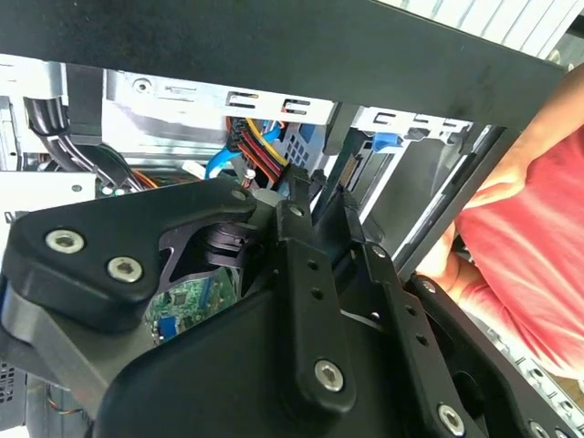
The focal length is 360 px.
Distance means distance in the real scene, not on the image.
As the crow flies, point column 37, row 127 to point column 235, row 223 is 4 inches.
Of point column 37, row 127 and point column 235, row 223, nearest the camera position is point column 235, row 223.
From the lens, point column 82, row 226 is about 3 inches away.
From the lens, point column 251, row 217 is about 4 inches away.
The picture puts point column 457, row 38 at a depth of 6 inches.
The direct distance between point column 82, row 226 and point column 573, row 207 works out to 29 inches.
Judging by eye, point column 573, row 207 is 24 inches from the camera.
